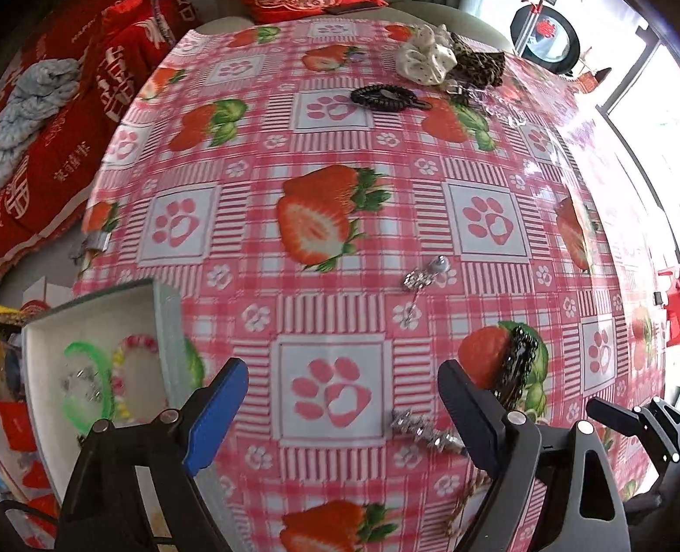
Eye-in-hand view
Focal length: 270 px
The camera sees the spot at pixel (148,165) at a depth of 21.0cm.
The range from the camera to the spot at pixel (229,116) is 22.3cm.
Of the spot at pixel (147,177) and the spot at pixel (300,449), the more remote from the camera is the spot at pixel (147,177).
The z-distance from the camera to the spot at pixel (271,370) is 15.7cm.
